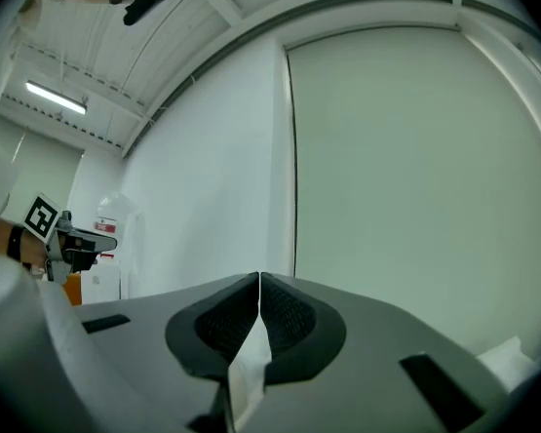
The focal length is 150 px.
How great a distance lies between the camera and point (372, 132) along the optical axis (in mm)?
421

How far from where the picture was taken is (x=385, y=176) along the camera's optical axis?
388 mm

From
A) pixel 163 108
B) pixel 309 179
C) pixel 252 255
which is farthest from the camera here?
pixel 163 108

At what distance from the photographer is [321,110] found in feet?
1.744

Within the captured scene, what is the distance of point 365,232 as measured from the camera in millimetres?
397

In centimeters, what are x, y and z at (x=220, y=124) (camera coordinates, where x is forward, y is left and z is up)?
(60.2, 23.6, 44.0)

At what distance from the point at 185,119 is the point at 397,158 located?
4.206 ft

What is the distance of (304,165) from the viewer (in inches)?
20.78

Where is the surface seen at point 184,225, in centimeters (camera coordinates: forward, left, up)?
(57.5, 36.6, -4.5)

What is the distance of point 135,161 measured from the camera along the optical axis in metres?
1.529

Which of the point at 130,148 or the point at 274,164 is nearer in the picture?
the point at 274,164

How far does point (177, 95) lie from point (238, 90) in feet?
4.573

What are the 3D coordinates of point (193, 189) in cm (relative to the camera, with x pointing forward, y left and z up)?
(59.3, 34.0, 11.5)

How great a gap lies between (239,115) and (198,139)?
0.954 feet

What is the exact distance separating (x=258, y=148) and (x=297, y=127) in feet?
0.848

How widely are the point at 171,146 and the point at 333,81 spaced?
1.123 metres

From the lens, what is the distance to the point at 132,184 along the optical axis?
1321 mm

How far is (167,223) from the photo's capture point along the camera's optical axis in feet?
2.165

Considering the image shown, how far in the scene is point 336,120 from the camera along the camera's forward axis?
493 mm

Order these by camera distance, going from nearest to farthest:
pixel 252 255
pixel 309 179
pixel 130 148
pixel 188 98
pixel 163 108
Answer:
1. pixel 252 255
2. pixel 309 179
3. pixel 188 98
4. pixel 163 108
5. pixel 130 148

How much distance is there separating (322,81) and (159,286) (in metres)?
1.346

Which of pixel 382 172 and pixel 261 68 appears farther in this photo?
pixel 261 68

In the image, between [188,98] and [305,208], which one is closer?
[305,208]
